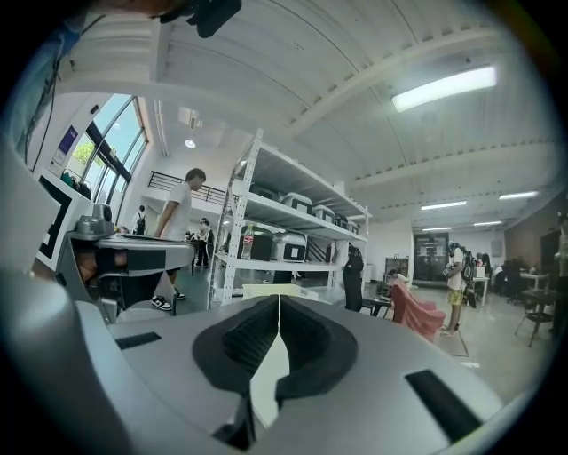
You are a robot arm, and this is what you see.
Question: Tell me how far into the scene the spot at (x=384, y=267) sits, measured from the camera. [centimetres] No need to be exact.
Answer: 408 centimetres

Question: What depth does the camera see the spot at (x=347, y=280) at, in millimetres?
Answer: 1189 millimetres

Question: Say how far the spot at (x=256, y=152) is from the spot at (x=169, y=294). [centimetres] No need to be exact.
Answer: 132 centimetres

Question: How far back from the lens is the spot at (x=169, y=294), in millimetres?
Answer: 857 millimetres

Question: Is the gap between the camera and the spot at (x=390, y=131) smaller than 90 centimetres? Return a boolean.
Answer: false

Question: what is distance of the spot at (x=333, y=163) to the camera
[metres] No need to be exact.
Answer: 2.32 metres

